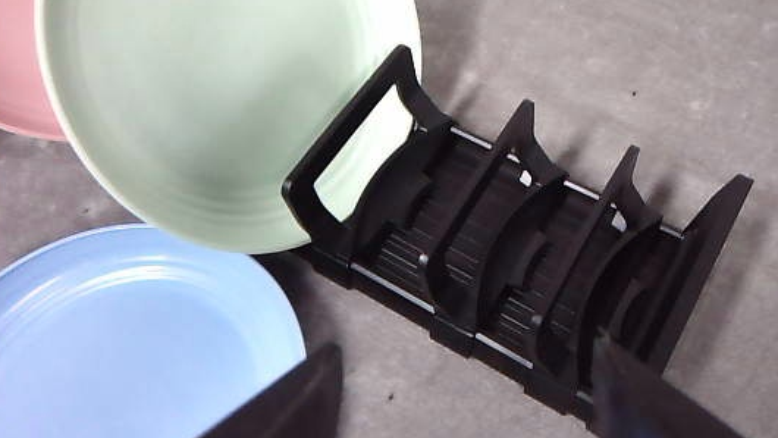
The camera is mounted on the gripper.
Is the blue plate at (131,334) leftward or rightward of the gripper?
Left.

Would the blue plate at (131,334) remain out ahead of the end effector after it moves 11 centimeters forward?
Yes.

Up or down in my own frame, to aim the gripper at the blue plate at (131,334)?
Down.

